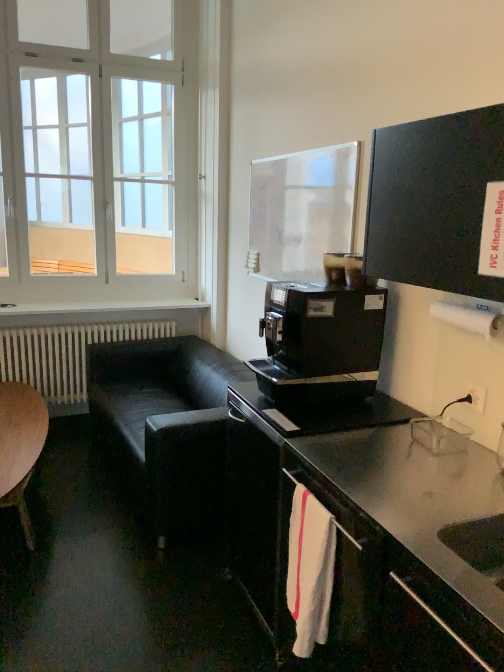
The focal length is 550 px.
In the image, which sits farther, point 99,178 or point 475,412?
point 99,178

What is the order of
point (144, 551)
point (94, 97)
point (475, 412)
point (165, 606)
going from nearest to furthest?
1. point (475, 412)
2. point (165, 606)
3. point (144, 551)
4. point (94, 97)

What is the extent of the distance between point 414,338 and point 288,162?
1.36 m

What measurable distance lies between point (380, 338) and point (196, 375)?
5.15ft

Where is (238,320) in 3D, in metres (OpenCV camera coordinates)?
(-0.08, -0.06, 3.89)

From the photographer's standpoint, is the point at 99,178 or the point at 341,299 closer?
the point at 341,299

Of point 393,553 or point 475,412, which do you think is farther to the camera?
point 475,412

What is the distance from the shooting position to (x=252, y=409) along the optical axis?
221 cm

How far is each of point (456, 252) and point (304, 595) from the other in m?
1.09

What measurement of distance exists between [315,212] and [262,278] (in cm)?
81

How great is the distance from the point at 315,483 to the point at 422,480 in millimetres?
303

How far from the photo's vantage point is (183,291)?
4520 mm

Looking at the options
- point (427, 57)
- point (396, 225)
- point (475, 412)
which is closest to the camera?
point (396, 225)

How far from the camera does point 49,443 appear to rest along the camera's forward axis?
3764 millimetres

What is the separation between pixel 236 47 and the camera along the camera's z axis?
3.61 m

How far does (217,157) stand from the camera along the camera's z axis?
12.9ft

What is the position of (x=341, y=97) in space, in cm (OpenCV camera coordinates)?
(40, -103, 247)

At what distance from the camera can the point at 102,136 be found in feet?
13.4

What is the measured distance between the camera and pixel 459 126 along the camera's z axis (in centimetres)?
135

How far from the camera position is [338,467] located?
5.33 ft

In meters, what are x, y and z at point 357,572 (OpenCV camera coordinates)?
(0.28, 0.65, 1.47)

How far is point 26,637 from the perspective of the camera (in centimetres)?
209

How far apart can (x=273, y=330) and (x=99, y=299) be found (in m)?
2.51
